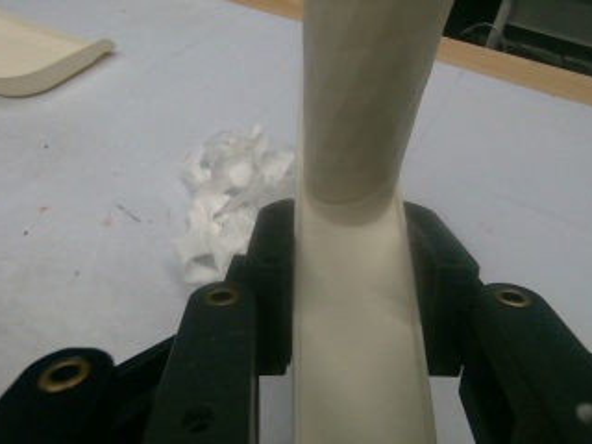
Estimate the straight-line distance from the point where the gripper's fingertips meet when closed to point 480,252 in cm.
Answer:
15.4

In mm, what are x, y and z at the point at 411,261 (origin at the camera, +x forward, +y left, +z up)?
(91, -26, -9)

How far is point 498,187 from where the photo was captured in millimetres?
268

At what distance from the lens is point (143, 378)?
68 millimetres

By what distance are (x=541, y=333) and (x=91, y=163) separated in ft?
0.946

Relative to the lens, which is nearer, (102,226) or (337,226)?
(337,226)

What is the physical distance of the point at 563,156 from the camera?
0.289m

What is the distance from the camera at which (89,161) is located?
0.922 ft

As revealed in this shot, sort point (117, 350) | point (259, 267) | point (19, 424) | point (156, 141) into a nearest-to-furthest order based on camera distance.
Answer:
point (19, 424), point (259, 267), point (117, 350), point (156, 141)

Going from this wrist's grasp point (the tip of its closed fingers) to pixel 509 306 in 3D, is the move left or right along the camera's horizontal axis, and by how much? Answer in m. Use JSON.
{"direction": "right", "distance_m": 0.024}

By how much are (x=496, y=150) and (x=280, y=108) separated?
0.169 meters

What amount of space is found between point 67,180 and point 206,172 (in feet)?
0.298

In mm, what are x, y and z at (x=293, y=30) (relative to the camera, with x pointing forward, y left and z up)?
(413, 3, 197)

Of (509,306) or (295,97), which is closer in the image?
(509,306)

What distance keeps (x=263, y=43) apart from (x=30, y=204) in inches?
9.94

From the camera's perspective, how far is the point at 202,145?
0.964ft

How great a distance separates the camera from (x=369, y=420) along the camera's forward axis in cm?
7.0

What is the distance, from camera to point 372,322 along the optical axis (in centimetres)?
8.0

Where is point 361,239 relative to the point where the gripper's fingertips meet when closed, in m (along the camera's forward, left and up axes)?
(-0.020, -0.002, 0.002)

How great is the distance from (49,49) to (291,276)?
412 millimetres

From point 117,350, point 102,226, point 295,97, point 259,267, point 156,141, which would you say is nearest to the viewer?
point 259,267

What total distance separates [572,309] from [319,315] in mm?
193

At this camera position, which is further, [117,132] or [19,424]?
[117,132]

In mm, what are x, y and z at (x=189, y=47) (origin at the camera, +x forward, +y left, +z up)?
(387, 102, 168)

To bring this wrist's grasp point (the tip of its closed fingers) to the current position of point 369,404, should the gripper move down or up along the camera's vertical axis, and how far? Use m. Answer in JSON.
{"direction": "down", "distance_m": 0.026}

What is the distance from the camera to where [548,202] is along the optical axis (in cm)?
25.9

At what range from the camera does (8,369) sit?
189mm
